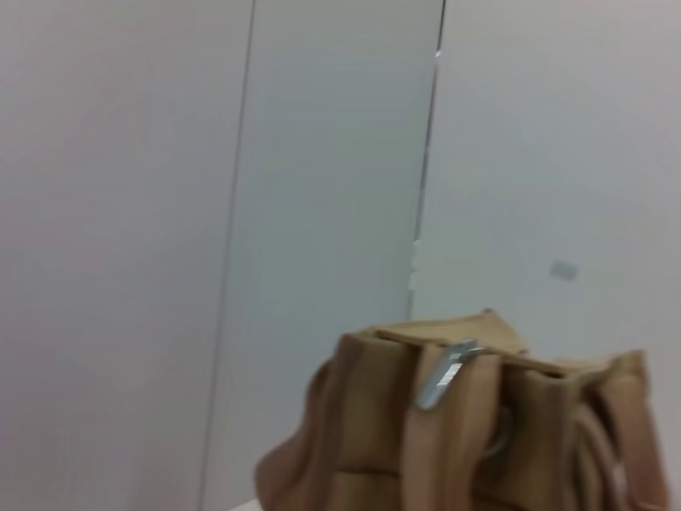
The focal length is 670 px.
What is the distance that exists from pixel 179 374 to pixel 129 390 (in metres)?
0.053

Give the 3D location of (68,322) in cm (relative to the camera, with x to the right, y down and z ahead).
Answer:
(-17.9, 4.4, 44.3)

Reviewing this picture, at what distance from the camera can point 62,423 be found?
0.447m

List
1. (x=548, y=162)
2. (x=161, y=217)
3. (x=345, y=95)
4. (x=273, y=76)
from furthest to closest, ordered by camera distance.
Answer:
(x=548, y=162), (x=345, y=95), (x=273, y=76), (x=161, y=217)

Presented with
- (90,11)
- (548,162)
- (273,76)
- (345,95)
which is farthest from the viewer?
(548,162)

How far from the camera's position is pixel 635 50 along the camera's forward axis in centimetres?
81.8

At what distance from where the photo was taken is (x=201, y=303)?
558mm

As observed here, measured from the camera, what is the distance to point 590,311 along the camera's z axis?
32.53 inches

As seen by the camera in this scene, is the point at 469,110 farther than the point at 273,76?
Yes

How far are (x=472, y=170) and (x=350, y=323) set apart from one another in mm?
275

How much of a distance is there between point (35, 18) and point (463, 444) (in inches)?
13.47

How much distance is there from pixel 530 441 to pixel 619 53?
693 millimetres

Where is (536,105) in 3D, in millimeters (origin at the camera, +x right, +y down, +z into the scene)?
(249, -192, 867)

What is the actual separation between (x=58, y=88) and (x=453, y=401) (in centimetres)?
31.5

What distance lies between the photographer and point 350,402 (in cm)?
26.7

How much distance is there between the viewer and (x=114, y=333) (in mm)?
477

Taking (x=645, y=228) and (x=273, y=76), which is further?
(x=645, y=228)

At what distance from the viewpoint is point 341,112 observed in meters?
0.735

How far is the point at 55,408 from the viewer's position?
17.38 inches

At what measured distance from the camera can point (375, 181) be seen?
0.820 metres

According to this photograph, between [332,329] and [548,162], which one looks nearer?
[332,329]

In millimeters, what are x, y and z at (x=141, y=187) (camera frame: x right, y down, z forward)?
(-145, -49, 489)

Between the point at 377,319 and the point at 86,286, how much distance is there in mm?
472
